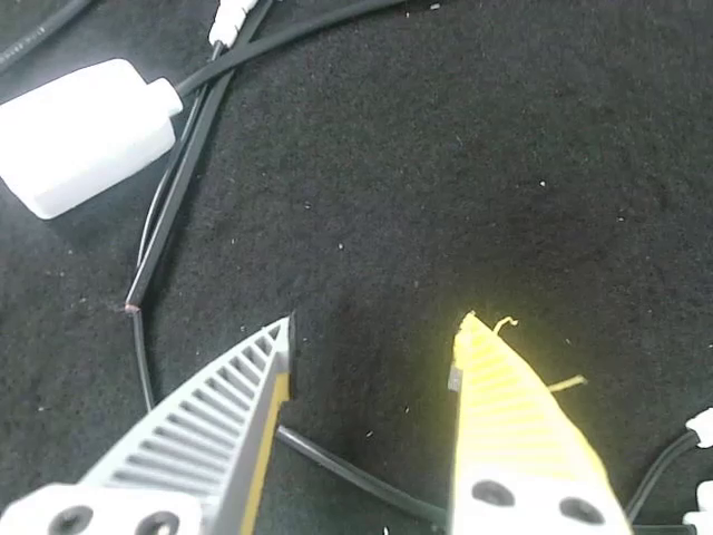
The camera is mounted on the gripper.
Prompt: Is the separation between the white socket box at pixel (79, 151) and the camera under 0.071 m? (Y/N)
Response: N

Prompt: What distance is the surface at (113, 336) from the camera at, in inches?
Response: 6.1 in

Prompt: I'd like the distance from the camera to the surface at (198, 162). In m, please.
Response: 0.178 m

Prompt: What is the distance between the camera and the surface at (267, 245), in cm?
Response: 17.1 cm

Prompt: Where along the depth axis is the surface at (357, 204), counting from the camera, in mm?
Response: 180 mm

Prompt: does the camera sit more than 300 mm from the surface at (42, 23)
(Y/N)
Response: N

